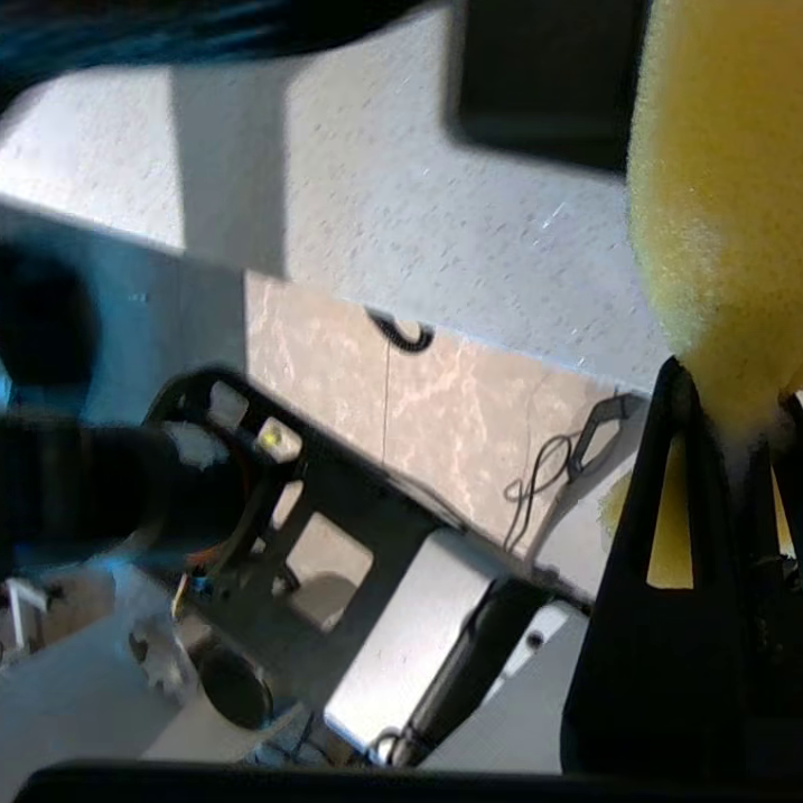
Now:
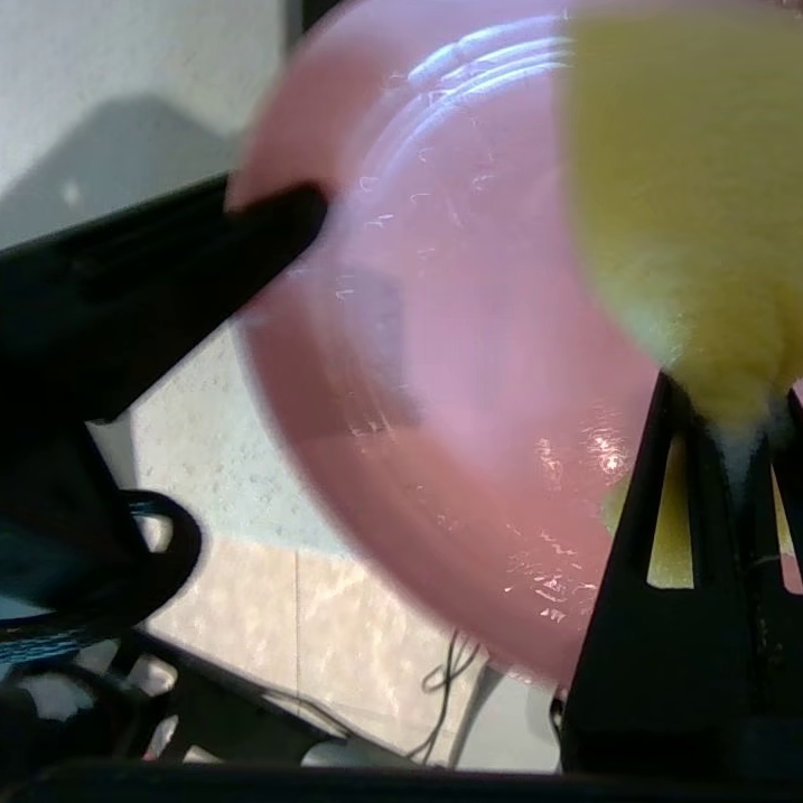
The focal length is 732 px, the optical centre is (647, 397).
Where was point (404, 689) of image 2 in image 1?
[481, 496]
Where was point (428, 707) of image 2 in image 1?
[501, 516]
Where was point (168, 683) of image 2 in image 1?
[293, 451]
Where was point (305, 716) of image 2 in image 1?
[422, 500]
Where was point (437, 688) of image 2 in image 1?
[516, 500]
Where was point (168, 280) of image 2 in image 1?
out of view
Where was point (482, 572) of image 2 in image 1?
hidden
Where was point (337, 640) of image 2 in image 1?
[421, 441]
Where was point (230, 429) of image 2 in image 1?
[374, 189]
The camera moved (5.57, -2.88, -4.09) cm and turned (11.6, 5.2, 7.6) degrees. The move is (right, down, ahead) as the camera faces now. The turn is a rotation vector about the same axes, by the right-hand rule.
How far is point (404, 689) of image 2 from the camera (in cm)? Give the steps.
Same point in image 1: (481, 496)
Lens distortion: small
Without the rotation = (481, 496) rotated by (-11.6, -5.2, -7.6) degrees = (425, 686)
Shift in x = 425 - 404 = 21 px
Pixels from centre = 425 - 647 = -222 px
Depth = (focal length * move right - pixels from centre * move ahead) / shift = (732 * 5.57 - (-222) * (-4.09)) / 21 = (4077.24 - 907.98) / 21 = 3169.26 / 21 = 150.9 cm
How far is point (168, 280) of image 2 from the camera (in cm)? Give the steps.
Same point in image 1: out of view, so can't triangulate
Depth ≈ 16.0 cm
